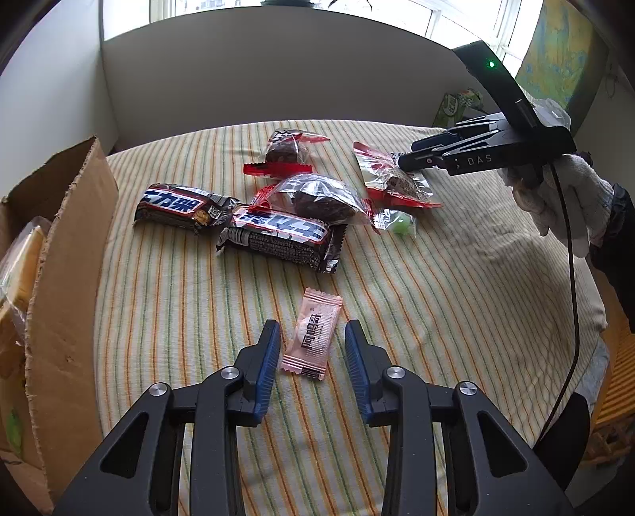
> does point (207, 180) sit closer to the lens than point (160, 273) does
Nope
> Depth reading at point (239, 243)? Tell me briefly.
It's 14.6 centimeters away.
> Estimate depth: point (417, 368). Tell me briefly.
The camera is 12.2 centimeters from point (417, 368).
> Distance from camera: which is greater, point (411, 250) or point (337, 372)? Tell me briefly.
Point (411, 250) lies farther out.
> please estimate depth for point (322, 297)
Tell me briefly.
It's about 14.1 centimeters away.
